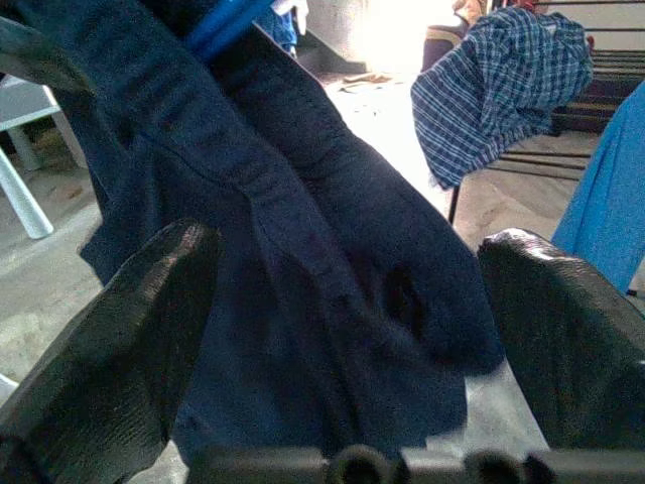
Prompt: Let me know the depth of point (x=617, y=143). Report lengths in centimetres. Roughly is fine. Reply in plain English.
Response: Close to 50cm.

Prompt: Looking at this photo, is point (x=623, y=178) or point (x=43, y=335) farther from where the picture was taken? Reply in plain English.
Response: Point (x=43, y=335) sits farther back.

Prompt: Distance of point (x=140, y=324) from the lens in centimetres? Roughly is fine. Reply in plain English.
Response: 6cm or so.

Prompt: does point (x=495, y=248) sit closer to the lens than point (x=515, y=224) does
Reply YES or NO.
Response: YES

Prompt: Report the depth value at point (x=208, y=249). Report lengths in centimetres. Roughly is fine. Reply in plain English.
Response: 9cm.

